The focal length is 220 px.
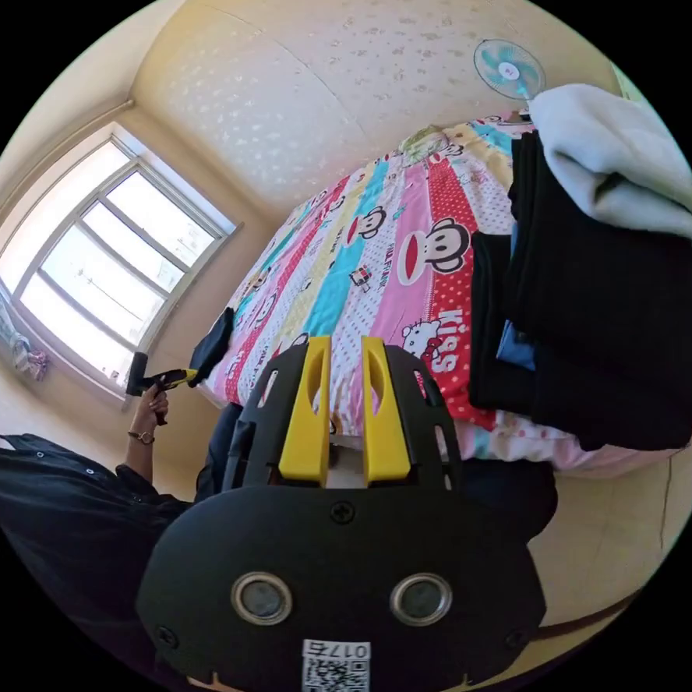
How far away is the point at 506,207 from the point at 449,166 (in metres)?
0.494

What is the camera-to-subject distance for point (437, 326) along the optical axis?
1.248 feet

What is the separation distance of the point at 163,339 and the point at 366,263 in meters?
2.132

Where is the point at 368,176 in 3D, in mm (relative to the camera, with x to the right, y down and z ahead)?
(163, -1167, 1245)

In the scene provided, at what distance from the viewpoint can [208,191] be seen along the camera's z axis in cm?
188.9

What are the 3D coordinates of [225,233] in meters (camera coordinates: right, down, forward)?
(-1.460, -1.363, 2.217)

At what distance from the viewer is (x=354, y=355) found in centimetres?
46.3

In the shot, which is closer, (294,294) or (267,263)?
(294,294)

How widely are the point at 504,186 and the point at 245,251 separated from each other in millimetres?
2513

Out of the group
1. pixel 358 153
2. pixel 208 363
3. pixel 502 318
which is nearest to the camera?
pixel 502 318

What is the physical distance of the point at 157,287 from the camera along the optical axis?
5.694ft

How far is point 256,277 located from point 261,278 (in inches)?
5.33

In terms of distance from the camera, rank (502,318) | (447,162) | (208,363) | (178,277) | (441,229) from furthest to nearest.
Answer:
(178,277)
(208,363)
(447,162)
(441,229)
(502,318)

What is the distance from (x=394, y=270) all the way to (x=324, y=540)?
0.592 meters

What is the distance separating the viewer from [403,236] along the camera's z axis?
0.627 meters

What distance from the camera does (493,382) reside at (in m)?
0.239

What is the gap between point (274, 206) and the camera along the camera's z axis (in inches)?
85.74

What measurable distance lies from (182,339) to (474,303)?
2386 mm

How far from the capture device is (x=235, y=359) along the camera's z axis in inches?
33.78

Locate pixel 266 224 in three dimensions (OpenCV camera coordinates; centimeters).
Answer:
(-99.2, -150.5, 237.8)

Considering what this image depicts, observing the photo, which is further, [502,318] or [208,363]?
[208,363]

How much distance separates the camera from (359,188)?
1.198 m

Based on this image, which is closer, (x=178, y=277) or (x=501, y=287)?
(x=501, y=287)
